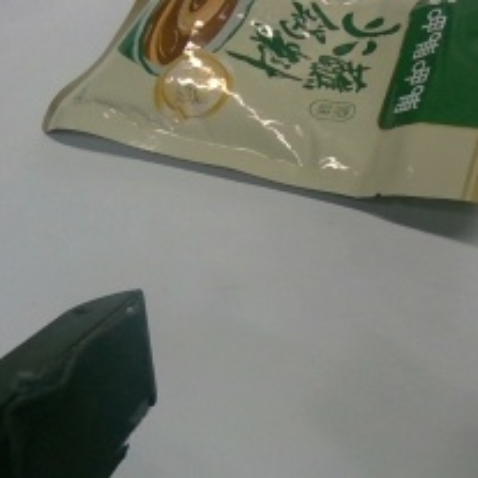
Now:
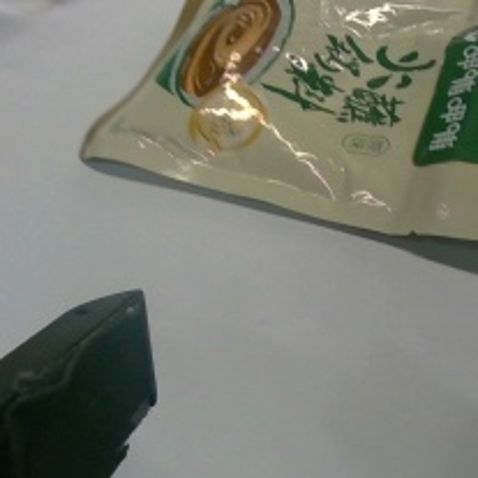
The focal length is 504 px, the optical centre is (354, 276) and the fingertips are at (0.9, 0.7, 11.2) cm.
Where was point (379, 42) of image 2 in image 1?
[345, 9]
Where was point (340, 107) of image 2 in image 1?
[307, 74]
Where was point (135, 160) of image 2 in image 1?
[99, 130]
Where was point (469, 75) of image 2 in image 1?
[433, 37]
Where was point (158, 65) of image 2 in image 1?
[121, 35]
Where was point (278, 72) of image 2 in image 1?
[243, 40]
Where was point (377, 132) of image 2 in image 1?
[343, 98]
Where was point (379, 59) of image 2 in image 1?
[344, 26]
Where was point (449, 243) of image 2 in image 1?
[414, 203]
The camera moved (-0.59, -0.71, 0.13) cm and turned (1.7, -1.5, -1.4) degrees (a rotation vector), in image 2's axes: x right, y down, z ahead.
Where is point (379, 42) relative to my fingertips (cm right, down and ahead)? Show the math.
Same point in image 1: (345, 9)
Lens distortion: small
With the camera's turn undone = (345, 9) rotated by (-1.7, 1.5, 1.4) degrees = (364, 28)
Parallax in x = 364 - 379 = -15 px
Pixels from centre = 364 - 354 = 10 px
Depth = (focal length * move right - pixels from centre * move ahead) / parallax = (504 * (-0.59) - 10 * 0.13) / (-15) = (-297.36 - 1.3) / (-15) = -298.66 / (-15) = 19.9 cm
Right of the camera = (x - centre x) * depth / focal length = (379 - 354) * 19.9 / 504 = 1.0 cm
Down from the camera = (y - centre y) * depth / focal length = (42 - 276) * 19.9 / 504 = -9.2 cm
Offset = (right, down, depth) - fingertips = (1.0, -9.2, 19.9) - (0.9, 0.7, 11.2) = (0.1, -9.9, 8.7) cm
Is that point where the fingertips would close? no
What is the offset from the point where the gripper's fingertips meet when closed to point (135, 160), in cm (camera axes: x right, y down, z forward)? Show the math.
Same point in image 1: (99, 130)
Lens distortion: small
With the camera's turn undone = (99, 130) rotated by (-1.7, 1.5, 1.4) degrees = (121, 142)
Parallax in y = 142 - 160 = -18 px
Pixels from centre = 142 - 276 = -134 px
Depth = (focal length * move down - pixels from centre * move ahead) / parallax = (504 * (-0.71) - (-134) * 0.13) / (-18) = (-357.84 - (-17.42)) / (-18) = -340.42 / (-18) = 18.9 cm
Right of the camera = (x - centre x) * depth / focal length = (135 - 354) * 18.9 / 504 = -8.2 cm
Down from the camera = (y - centre y) * depth / focal length = (160 - 276) * 18.9 / 504 = -4.3 cm
Offset = (right, down, depth) - fingertips = (-8.2, -4.3, 18.9) - (0.9, 0.7, 11.2) = (-9.1, -5.0, 7.7) cm
Is that point where the fingertips would close? no
